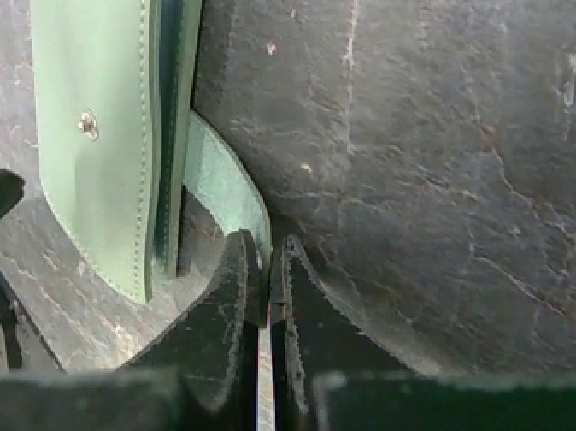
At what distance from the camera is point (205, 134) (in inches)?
6.46

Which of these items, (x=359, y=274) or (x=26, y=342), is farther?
(x=26, y=342)

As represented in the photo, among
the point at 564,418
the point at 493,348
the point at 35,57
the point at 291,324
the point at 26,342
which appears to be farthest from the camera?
the point at 26,342

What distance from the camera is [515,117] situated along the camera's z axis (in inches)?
3.93

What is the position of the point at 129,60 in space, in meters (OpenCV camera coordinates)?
(-0.036, -0.036, 0.151)

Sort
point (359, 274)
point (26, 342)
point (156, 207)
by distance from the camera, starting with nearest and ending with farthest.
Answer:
point (359, 274) → point (156, 207) → point (26, 342)

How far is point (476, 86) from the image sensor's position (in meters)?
0.103

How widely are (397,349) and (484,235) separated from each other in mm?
36

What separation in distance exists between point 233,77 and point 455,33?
0.205ft

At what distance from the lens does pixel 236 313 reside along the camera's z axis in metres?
0.099

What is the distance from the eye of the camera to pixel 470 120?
0.106 metres

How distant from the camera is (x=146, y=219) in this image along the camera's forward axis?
0.574ft

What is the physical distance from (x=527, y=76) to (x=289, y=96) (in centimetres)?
5.5

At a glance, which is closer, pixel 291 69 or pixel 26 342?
pixel 291 69

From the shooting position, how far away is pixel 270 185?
0.153 meters

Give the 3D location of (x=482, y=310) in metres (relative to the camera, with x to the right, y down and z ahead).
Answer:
(0.033, 0.016, 0.116)

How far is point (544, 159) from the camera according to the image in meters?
0.098

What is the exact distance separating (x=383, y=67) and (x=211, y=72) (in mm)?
55

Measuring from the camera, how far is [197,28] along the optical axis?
15.2 centimetres

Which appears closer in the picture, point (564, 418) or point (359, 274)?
point (564, 418)

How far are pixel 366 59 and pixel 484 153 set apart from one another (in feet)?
0.092

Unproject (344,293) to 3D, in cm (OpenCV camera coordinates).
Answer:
(1.2, 1.6, 14.4)

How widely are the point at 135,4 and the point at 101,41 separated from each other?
1.9 cm
